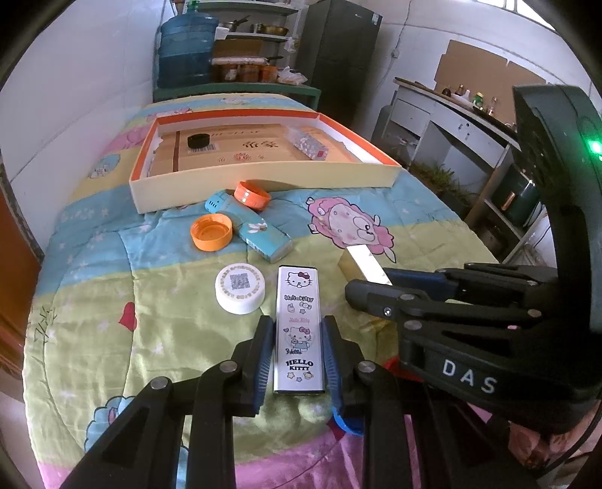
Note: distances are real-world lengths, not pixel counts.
Going straight from the spot at column 307, row 198 to the spot at column 151, row 359 covers 185 mm.
Going straight from the spot at column 254, row 141 to the spot at column 309, row 157 covers 81 mm.
Going straight from the spot at column 311, row 287 to the spot at column 268, row 242 covers 45 mm.
Looking at the spot at column 307, row 198 and the spot at column 187, row 314, what sits nearer the lens is the spot at column 187, row 314.
The spot at column 309, row 157 is at a depth of 281 mm.
Relative to the spot at column 151, row 359, the spot at column 311, row 287 is further back by 40 mm.
